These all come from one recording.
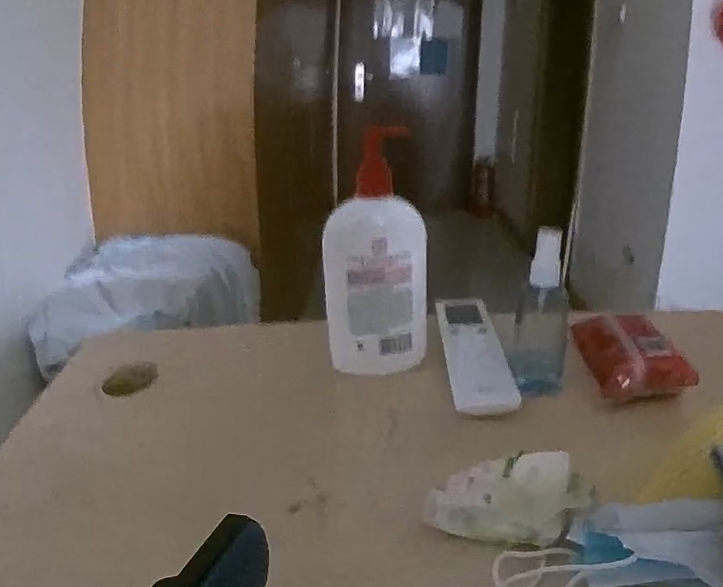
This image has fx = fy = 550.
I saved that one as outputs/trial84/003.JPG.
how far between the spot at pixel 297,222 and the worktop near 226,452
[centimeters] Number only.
206
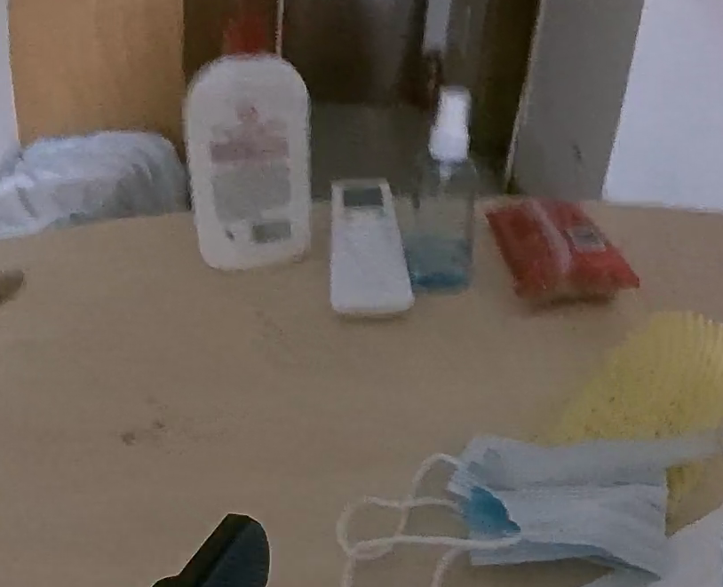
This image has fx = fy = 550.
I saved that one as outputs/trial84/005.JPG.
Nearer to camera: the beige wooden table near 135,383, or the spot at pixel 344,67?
beige wooden table near 135,383
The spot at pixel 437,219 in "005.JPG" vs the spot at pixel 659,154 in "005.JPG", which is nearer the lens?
spot at pixel 437,219 in "005.JPG"
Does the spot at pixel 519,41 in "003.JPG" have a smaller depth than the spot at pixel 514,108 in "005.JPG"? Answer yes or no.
No.
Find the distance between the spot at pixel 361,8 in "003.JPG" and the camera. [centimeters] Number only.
361
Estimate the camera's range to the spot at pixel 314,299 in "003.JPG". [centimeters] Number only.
259
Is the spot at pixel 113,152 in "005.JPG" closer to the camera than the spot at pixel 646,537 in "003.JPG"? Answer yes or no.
No.
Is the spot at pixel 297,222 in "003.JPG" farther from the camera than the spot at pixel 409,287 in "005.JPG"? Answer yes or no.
Yes.
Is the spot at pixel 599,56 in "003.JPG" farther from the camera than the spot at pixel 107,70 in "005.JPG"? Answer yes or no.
Yes.
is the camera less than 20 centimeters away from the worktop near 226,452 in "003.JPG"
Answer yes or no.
No.
